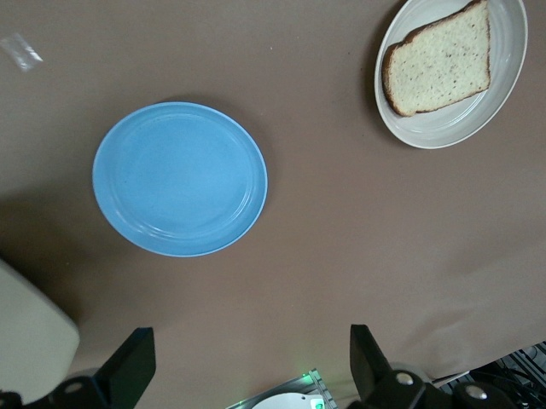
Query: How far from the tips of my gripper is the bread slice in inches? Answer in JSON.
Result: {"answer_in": 15.2}
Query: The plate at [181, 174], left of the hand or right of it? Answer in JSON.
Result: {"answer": "left"}
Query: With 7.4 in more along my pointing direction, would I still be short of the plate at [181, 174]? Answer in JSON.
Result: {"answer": true}
